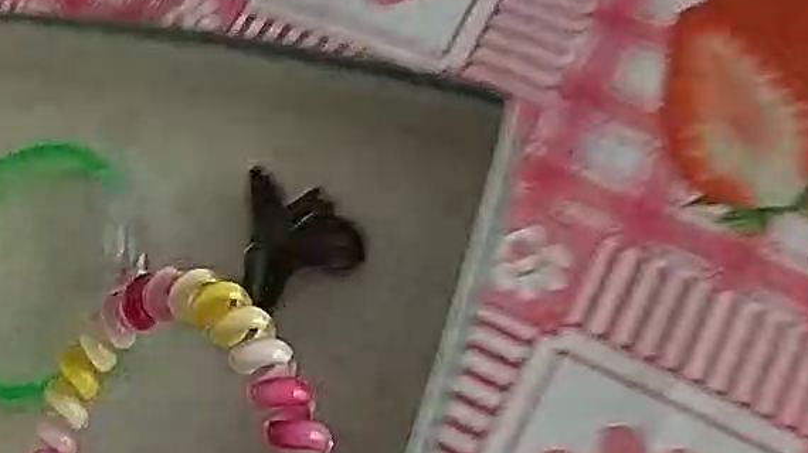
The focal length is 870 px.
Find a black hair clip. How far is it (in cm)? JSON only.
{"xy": [294, 234], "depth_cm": 21.9}
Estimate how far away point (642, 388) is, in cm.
19.8
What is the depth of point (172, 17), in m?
0.271
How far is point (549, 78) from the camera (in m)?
0.228
